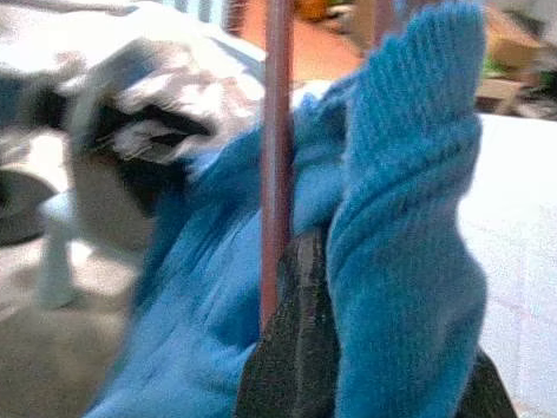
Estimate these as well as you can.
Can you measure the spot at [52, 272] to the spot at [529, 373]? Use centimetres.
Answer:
100.2
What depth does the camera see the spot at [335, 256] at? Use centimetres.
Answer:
6.0
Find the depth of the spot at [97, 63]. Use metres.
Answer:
0.701
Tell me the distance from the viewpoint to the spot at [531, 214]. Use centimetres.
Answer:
59.5
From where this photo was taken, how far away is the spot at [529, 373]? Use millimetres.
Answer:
376
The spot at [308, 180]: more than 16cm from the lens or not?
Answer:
No.
